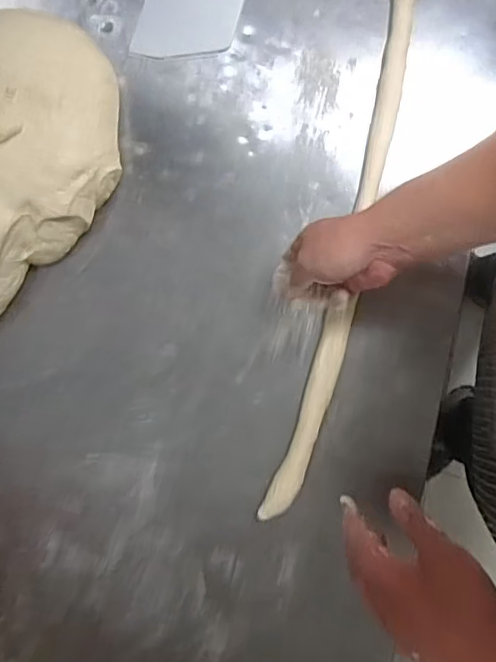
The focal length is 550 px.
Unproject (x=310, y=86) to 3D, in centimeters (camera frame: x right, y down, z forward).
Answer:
(7.6, -30.0, 62.3)

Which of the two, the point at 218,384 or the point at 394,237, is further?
the point at 218,384

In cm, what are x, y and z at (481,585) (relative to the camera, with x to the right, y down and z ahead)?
(17.3, 17.5, 44.5)

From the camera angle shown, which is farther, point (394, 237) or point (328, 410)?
point (328, 410)

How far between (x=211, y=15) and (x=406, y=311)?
45.8 centimetres

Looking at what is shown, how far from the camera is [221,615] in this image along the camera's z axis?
0.650 meters

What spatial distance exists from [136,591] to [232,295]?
0.999ft

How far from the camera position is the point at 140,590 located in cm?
66.2

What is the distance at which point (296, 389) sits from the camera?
0.630 metres

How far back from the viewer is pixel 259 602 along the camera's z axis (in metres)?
0.645

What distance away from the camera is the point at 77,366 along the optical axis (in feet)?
2.182

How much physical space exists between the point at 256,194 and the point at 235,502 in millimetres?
329

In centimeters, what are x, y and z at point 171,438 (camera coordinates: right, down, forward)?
(-7.8, 10.3, 65.7)

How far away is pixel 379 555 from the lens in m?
0.494

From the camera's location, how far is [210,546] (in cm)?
64.9

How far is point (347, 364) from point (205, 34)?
1.437 feet

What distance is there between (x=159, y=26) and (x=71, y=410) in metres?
0.464

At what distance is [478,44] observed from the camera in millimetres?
612

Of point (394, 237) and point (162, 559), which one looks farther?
point (162, 559)

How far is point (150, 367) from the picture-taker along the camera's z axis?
0.656 metres

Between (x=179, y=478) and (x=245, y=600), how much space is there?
0.431 feet
